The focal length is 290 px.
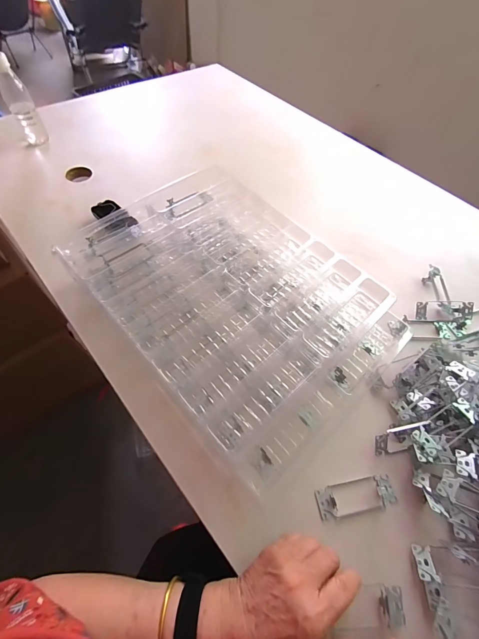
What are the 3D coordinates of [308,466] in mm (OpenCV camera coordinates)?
(90, 192, 375)

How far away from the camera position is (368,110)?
1407 millimetres

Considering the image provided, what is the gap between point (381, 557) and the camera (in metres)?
0.338

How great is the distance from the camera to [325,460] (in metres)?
0.387

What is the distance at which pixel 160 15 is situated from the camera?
1886 mm

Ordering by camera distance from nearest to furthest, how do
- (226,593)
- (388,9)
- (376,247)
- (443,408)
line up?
1. (226,593)
2. (443,408)
3. (376,247)
4. (388,9)

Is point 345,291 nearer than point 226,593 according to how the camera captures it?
No

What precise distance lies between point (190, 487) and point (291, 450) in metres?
0.139

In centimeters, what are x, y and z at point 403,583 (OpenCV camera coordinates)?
(18.6, 30.0, 32.7)

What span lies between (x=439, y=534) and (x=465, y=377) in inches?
8.50

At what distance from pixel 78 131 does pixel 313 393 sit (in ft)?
3.018

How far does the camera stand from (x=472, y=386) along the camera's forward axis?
18.02 inches

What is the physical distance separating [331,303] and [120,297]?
0.322 meters

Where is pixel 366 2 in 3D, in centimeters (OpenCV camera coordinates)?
(50.5, -126.5, 114.6)

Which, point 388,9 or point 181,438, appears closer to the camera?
point 181,438

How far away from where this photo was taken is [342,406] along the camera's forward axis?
40.4 centimetres

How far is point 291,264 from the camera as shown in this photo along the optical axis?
49.0cm

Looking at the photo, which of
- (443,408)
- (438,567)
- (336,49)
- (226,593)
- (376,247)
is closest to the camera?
(226,593)

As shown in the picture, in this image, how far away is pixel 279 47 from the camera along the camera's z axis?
1.509 metres

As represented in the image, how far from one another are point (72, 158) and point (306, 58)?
1.366 metres

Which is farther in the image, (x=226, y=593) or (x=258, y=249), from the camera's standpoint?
(x=258, y=249)

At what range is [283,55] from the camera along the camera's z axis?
4.999ft

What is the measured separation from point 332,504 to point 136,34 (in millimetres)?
2702
